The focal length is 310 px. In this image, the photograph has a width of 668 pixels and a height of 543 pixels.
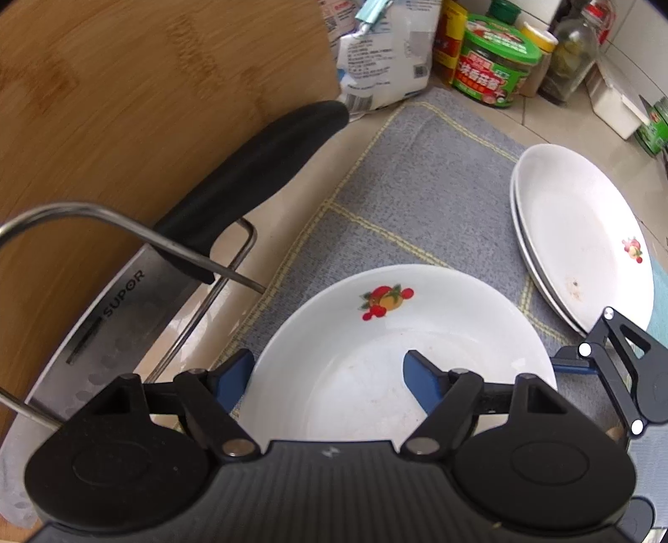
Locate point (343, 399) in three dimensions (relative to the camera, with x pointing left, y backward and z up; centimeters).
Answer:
(-0.5, -16.2, -7.0)

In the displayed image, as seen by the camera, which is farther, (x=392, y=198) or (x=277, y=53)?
(x=392, y=198)

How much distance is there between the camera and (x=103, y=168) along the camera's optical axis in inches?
3.26

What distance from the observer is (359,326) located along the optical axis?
171 mm

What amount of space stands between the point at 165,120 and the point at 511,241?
0.779ft

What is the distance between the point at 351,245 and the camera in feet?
0.67

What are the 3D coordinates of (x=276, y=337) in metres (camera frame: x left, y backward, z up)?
(0.026, -0.140, -0.030)

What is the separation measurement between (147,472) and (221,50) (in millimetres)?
149

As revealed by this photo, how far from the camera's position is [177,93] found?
0.319ft

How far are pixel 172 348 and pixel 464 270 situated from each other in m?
0.19

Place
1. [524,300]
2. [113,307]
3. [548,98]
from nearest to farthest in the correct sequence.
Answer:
[113,307] < [524,300] < [548,98]

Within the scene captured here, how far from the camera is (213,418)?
0.07 m

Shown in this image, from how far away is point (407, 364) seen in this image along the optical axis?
0.448 ft

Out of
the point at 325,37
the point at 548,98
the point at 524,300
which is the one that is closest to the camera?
the point at 325,37

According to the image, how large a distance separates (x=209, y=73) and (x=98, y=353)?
0.402ft

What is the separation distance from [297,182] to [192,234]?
126 mm

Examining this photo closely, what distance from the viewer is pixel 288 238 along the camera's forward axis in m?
0.20

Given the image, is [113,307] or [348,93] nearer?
[113,307]

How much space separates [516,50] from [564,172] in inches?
5.36

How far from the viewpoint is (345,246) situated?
0.668 ft

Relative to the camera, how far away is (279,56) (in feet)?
0.44

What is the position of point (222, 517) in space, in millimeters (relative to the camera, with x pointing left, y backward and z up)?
(19, -38, -41)

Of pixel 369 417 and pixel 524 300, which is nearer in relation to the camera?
pixel 369 417
